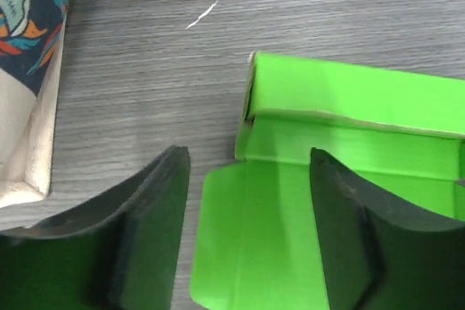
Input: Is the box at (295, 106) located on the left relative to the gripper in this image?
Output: Nope.
